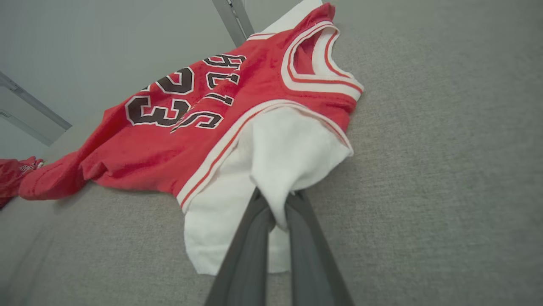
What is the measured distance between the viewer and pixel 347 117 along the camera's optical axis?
0.548ft

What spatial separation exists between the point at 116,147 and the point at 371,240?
27.3 cm

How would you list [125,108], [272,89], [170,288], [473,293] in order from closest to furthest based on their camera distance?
[473,293] → [170,288] → [272,89] → [125,108]

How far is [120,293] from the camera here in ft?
0.517

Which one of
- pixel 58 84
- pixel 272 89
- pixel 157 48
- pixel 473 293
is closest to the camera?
pixel 473 293

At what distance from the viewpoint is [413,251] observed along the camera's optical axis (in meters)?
0.107

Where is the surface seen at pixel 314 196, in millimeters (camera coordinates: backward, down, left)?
(-142, 30, -30)

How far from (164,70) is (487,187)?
86.6cm

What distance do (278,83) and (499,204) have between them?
0.628 ft

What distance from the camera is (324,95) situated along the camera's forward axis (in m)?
0.175

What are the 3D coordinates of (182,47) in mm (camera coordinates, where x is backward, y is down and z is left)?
(-675, -342, 290)

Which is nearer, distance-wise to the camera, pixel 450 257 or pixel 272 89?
pixel 450 257

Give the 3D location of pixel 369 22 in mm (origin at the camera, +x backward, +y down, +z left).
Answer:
(-268, -168, -127)

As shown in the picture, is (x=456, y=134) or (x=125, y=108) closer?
(x=456, y=134)

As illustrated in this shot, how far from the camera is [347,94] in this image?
0.555 ft

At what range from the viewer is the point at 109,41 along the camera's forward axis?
2.202 feet

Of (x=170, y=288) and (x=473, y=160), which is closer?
(x=473, y=160)

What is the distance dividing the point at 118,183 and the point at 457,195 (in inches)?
11.13

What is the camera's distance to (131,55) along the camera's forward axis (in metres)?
0.707

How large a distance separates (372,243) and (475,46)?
196mm

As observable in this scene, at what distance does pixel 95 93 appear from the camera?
0.846 metres

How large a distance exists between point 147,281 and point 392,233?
173 millimetres

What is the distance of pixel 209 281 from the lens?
137 mm
